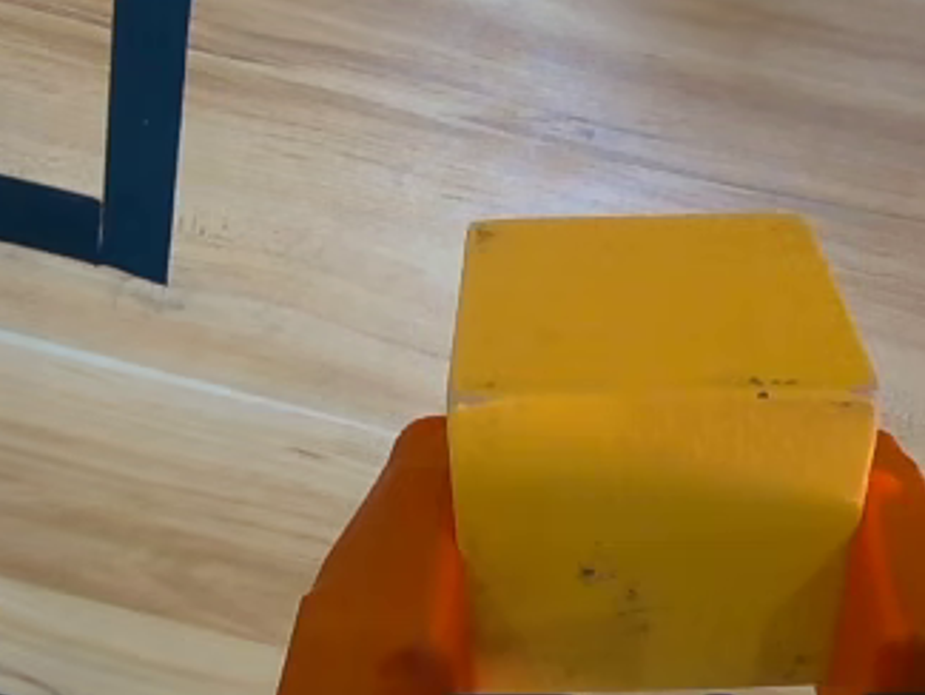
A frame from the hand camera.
How wide is the yellow cube, for grasping purposes in centimetres?

4.3

Need depth of the yellow cube from the camera. Measure in centimetres.

11.2

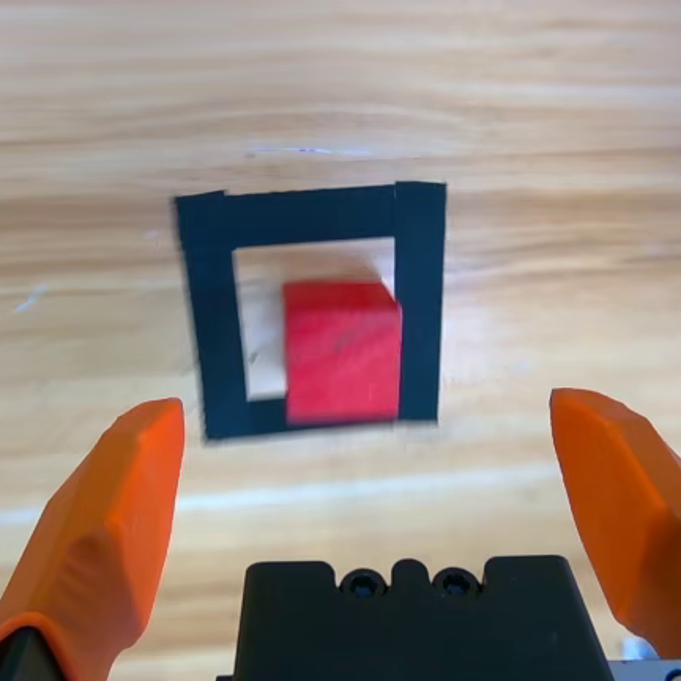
How wide is the red cube, for grasping purposes in centimetres?

3.9

Need depth of the black tape from the camera. Measure in centimetres.

23.8

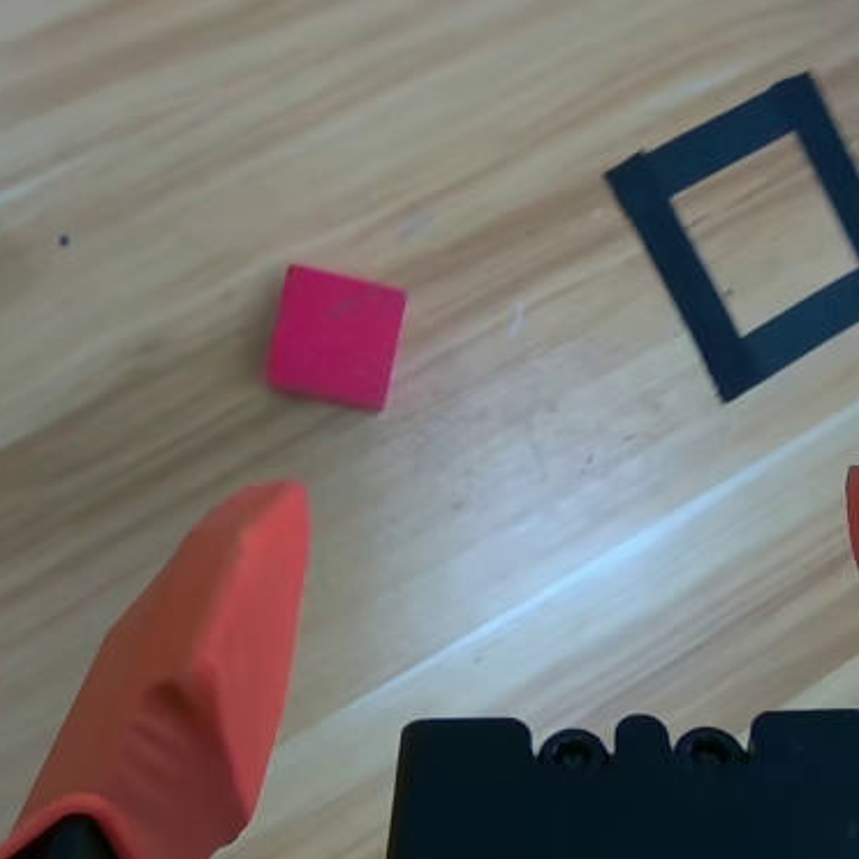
How wide is the cube seen at (x=336, y=327), for grasping purposes in centimetres?

4.0

Need depth of the cube seen at (x=336, y=327) from the camera. Measure in centimetres.

29.6

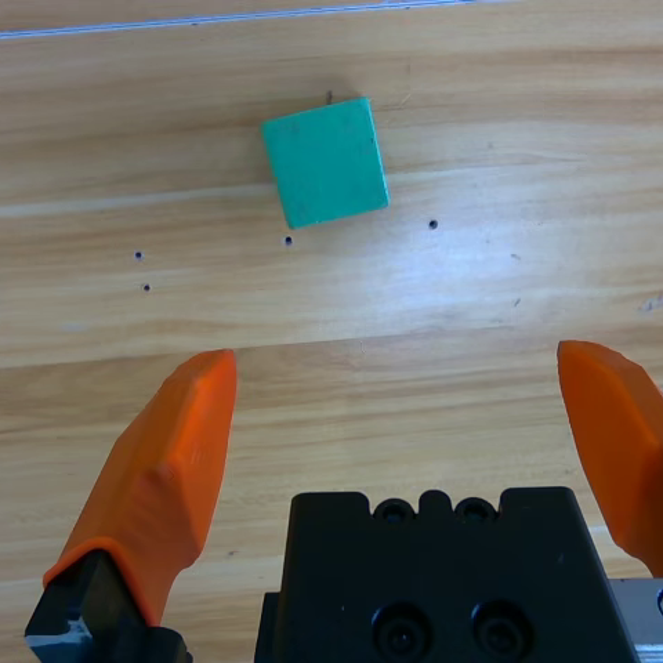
How wide is the green block, for grasping purposes in centimetres?

3.9

Need depth of the green block from the camera. Measure in centimetres.

19.9

